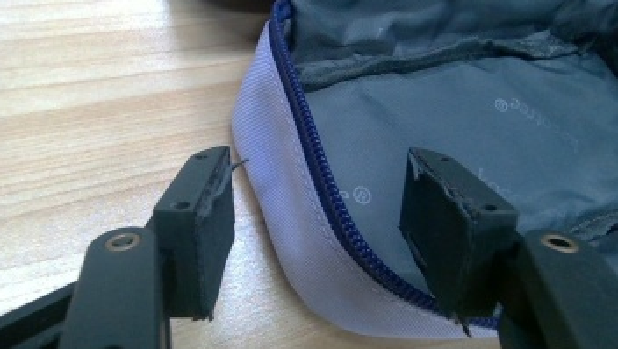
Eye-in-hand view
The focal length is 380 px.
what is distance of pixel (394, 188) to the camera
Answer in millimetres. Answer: 133
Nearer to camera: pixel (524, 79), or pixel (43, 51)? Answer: pixel (43, 51)
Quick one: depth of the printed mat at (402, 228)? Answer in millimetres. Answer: no printed mat visible
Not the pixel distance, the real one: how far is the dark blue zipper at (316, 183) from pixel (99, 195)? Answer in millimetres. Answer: 72
